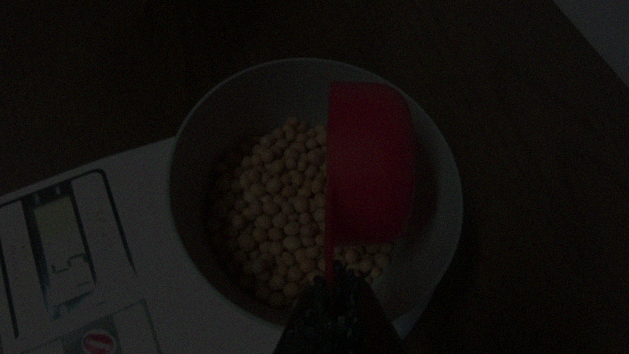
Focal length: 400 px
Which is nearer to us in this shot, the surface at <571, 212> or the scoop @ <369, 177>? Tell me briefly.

The scoop @ <369, 177> is closest.

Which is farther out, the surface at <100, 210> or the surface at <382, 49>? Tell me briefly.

It's the surface at <382, 49>.

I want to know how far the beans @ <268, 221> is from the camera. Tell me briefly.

7.3 inches.

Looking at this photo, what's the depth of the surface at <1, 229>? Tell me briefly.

It's 7.9 inches away.

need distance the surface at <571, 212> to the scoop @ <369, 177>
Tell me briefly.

Best guess: 8.7 inches.

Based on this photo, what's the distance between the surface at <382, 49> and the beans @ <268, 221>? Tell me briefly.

It comes to 7.4 inches.

